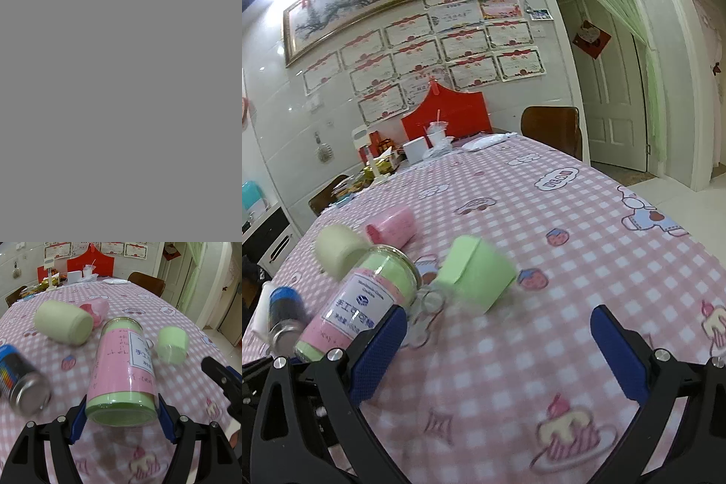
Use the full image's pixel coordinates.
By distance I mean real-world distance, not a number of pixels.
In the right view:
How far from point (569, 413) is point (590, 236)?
7.12 inches

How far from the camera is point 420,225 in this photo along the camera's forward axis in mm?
370

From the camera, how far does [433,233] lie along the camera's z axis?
0.336 m

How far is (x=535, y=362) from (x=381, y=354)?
0.354ft

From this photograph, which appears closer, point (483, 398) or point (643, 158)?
point (483, 398)

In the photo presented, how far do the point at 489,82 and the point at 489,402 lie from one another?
136.2 centimetres

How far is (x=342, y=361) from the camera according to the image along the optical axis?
0.063 metres

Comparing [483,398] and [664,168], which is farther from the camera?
[664,168]

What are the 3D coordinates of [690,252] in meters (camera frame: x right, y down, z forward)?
(0.210, 0.010, 0.163)

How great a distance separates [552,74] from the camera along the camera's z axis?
106.6 cm

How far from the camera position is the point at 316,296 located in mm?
294

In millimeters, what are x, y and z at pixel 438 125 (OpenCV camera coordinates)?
(-185, -461, 821)

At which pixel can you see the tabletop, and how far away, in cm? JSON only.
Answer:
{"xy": [474, 348], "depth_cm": 16.9}

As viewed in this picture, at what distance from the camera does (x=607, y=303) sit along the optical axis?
0.533ft

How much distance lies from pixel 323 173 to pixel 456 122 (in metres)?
0.891

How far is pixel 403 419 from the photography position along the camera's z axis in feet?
0.417

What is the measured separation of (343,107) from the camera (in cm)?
96.1

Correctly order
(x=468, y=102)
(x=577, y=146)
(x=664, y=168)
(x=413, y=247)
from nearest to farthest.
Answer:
(x=413, y=247) < (x=577, y=146) < (x=468, y=102) < (x=664, y=168)
